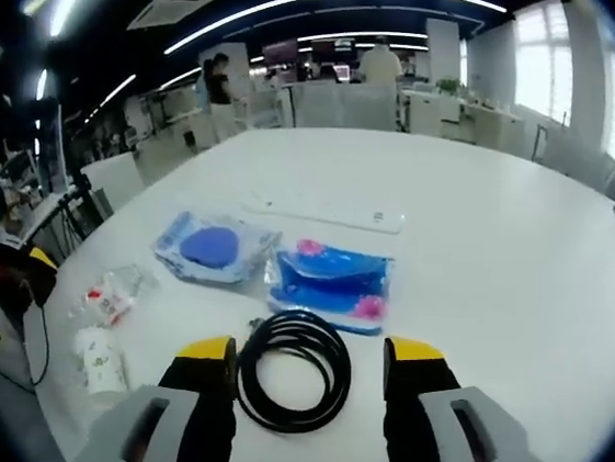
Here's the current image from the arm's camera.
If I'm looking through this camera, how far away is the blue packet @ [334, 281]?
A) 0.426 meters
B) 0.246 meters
B)
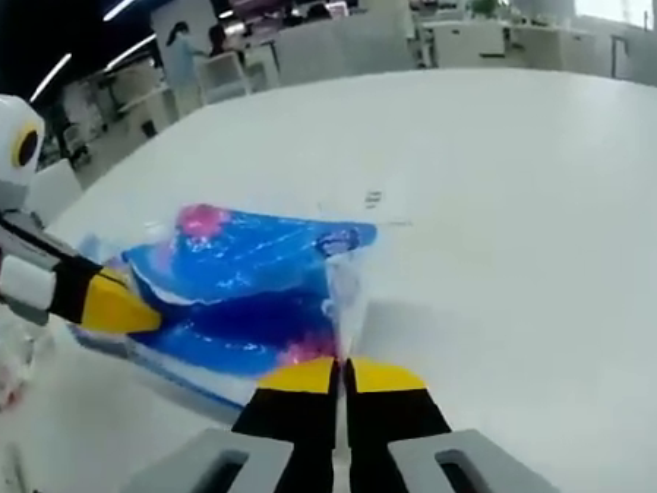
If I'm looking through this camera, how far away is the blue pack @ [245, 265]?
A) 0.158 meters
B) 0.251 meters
A)
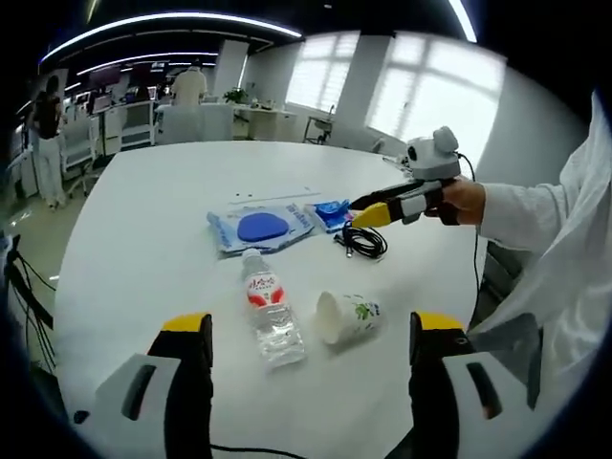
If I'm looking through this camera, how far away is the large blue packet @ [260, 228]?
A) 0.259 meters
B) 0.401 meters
B)
